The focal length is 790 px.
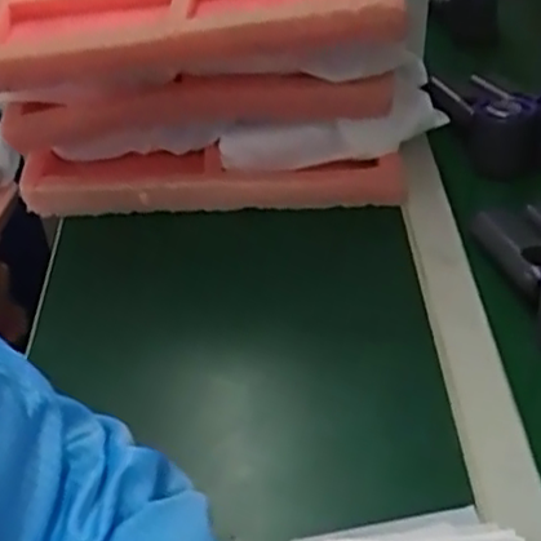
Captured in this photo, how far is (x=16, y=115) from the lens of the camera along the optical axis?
641 mm

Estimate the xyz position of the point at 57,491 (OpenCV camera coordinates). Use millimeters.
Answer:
(-97, 100, 366)

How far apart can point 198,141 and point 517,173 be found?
0.287m

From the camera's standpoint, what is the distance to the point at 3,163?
2.601 ft

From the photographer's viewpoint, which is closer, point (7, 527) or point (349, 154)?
point (7, 527)

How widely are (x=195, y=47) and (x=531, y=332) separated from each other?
313mm

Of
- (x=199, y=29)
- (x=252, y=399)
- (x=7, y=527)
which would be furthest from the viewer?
(x=252, y=399)

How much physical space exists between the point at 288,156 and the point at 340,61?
4.46 inches

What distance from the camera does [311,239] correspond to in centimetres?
66.6

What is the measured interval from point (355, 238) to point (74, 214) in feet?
0.781

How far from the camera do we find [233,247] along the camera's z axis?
655 mm

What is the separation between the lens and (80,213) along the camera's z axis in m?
0.664

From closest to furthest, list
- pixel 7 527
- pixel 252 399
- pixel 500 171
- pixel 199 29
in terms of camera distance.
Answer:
pixel 7 527
pixel 199 29
pixel 252 399
pixel 500 171

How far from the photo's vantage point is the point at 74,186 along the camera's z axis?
0.669 meters

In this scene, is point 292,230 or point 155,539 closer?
point 155,539

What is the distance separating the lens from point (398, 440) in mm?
548

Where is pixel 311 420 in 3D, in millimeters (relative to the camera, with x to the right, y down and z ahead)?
(31, 112, 601)

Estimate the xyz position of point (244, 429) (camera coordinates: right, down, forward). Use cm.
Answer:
(-2.0, 12.4, 62.6)

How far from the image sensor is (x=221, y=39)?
0.542m

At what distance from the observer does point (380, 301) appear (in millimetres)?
607

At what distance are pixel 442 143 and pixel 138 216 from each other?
28.5 centimetres

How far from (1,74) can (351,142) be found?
28.0 centimetres

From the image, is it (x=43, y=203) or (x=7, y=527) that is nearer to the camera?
(x=7, y=527)
